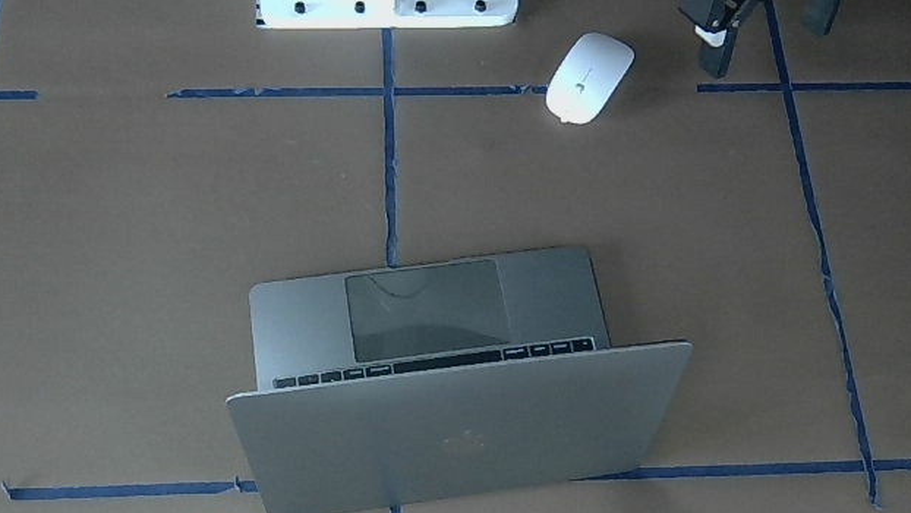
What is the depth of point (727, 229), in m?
0.954
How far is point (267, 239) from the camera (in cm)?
92.3
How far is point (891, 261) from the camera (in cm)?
94.6
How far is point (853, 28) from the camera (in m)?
1.061
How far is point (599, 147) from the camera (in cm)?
97.8
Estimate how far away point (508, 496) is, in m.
0.836
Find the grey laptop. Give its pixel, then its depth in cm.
(425, 384), 65.4 cm
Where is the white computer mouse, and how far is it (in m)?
(589, 74), 0.986 m
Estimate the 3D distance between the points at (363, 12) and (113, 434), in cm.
48.5
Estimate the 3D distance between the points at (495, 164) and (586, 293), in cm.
16.0
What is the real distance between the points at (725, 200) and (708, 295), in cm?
10.6
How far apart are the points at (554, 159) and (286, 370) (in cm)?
33.2
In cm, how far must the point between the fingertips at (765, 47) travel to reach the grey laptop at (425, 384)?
31.8
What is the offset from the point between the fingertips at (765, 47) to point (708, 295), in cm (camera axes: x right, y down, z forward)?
2.2, 14.9, 25.0
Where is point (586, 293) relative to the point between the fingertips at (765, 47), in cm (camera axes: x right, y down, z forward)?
-9.0, 14.8, 23.7
